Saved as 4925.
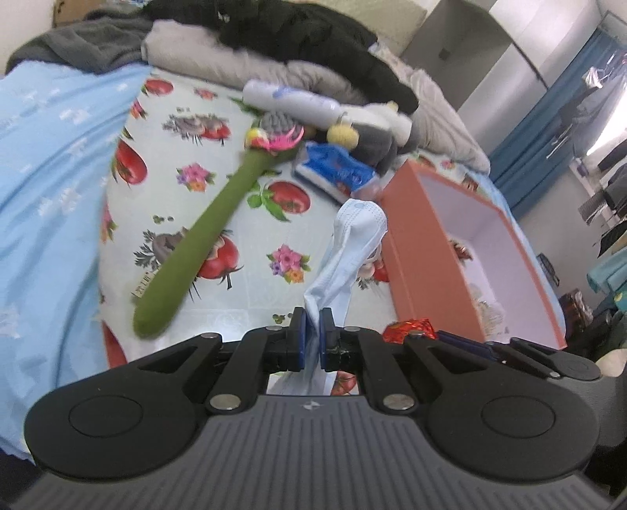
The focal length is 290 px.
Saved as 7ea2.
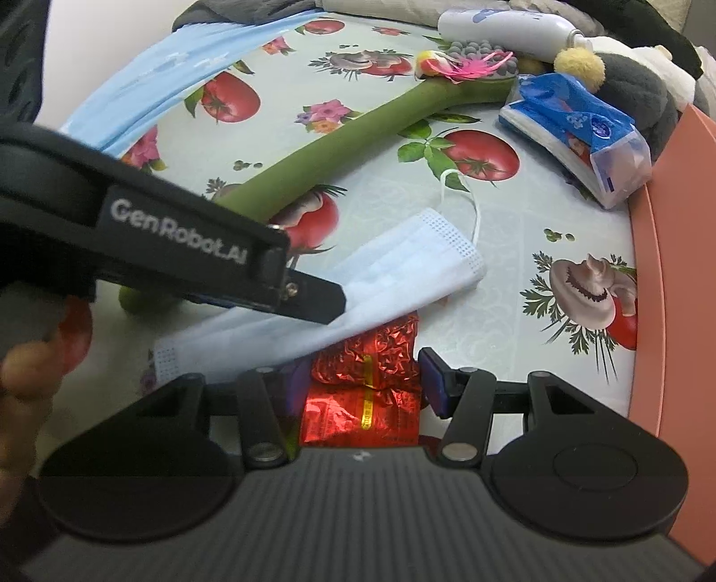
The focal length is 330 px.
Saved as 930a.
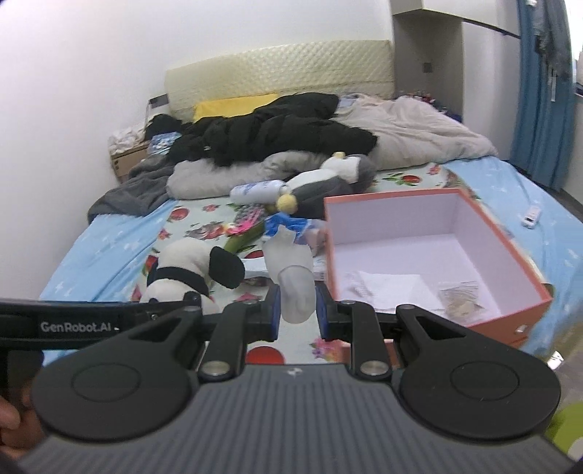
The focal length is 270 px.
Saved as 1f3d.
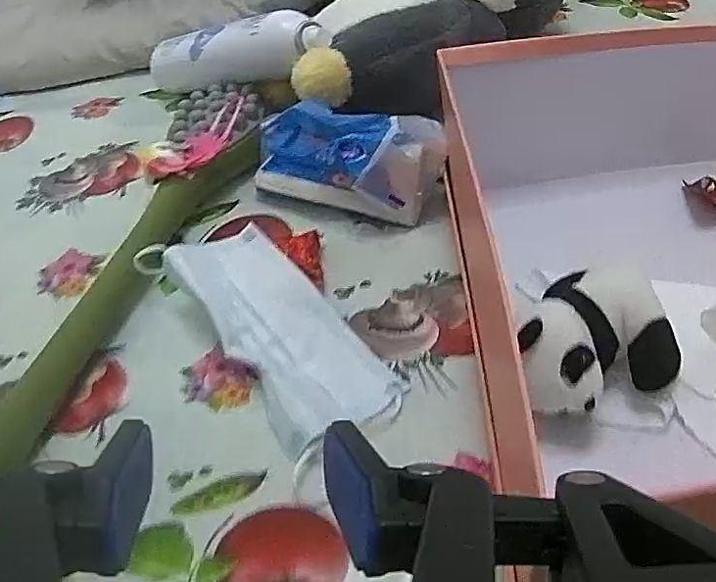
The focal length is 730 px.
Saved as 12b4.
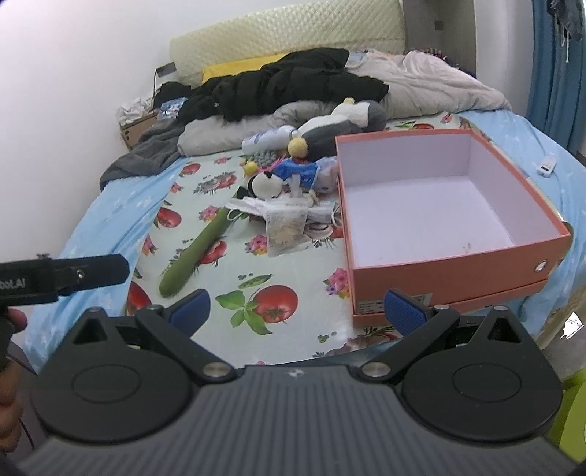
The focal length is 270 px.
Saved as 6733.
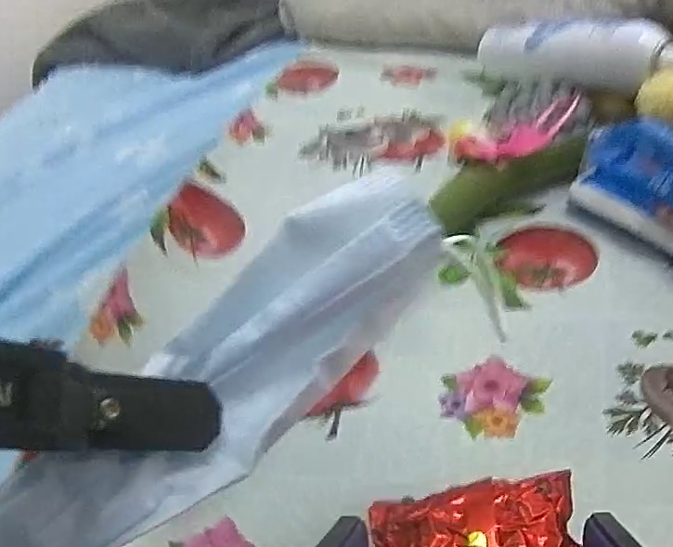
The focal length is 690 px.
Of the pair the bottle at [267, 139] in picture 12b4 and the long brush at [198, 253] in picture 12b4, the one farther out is the bottle.
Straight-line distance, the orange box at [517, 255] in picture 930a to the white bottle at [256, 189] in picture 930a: 607 millimeters.
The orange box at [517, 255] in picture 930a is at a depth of 323 millimeters.
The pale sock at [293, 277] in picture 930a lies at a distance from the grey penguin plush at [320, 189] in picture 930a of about 506 millimeters.
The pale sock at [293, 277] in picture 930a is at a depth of 147 millimeters.
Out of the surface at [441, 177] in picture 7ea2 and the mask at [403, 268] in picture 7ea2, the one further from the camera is the surface at [441, 177] in picture 7ea2.
